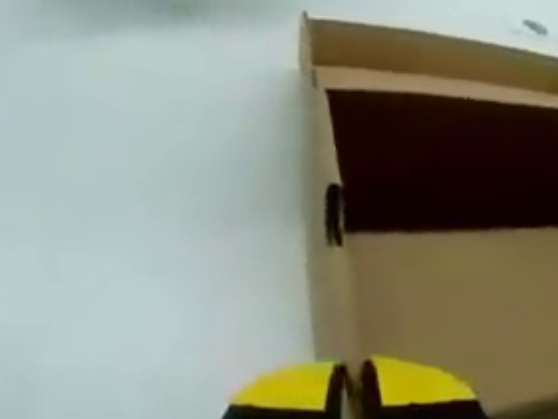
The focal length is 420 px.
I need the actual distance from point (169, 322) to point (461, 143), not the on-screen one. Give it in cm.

18.7

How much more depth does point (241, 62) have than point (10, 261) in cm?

12.9

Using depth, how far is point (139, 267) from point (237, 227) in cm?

6.4

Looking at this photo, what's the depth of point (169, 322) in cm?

21.6

